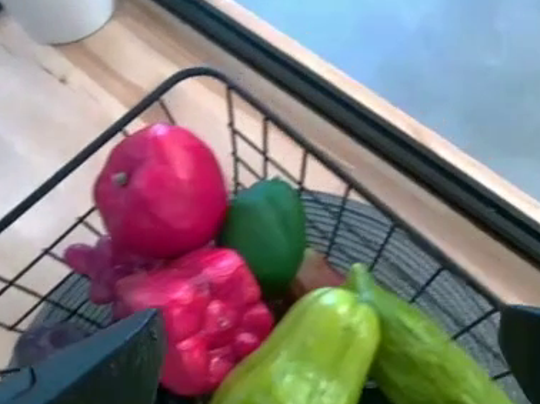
Scanning the photo from top to bottom, which of the pink-red pepper at pixel (200, 314) or the round red fruit at pixel (160, 189) would you reach last?
The pink-red pepper.

Would shifting the long light green pepper at pixel (283, 396) to the right, in the camera's view, reduce its clearance from the pink-red pepper at pixel (200, 314)?
No.

Suppose a bug flipped the camera feed horizontally. Would the dark green pepper at pixel (267, 231) then show up to the right or left of the round red fruit at pixel (160, 189)?
Left.

If someone said the pink-red pepper at pixel (200, 314) is to the right of the long light green pepper at pixel (283, 396) in this photo, would they be right?
No.

If a robot mixed up left and right and fetched what it thought was the left one of the round red fruit at pixel (160, 189) and the dark green pepper at pixel (267, 231) in this image, which would it bring, the dark green pepper at pixel (267, 231) or the round red fruit at pixel (160, 189)?
The dark green pepper.

